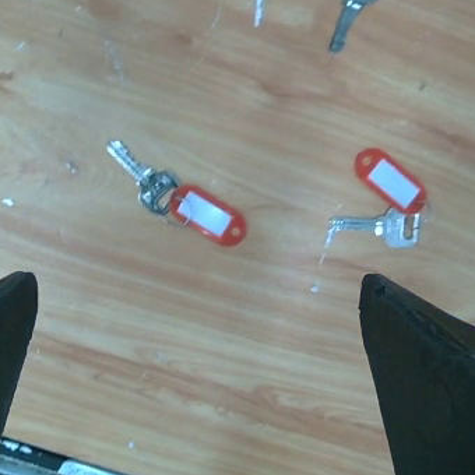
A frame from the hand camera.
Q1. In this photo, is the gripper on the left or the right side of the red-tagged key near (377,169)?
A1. Left.

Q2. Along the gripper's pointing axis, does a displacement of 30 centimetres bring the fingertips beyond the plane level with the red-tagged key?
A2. Yes.

